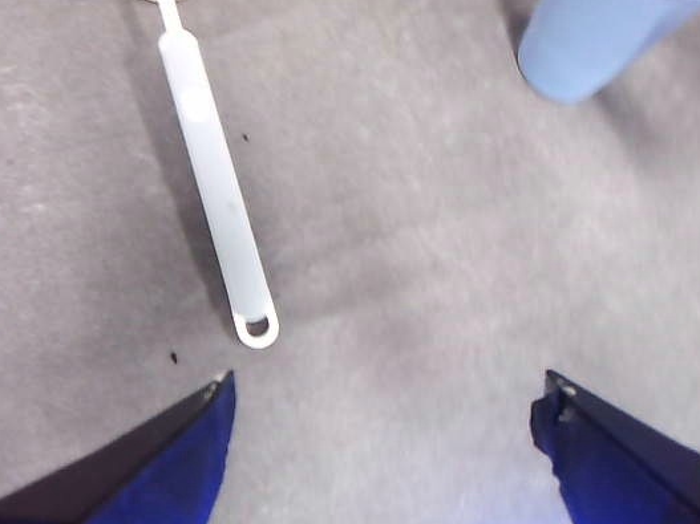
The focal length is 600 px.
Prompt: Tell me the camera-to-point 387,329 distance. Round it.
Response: 12 inches

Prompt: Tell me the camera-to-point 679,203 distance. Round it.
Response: 14 inches

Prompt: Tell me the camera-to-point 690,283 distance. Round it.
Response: 13 inches

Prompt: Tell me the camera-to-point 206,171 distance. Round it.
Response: 12 inches

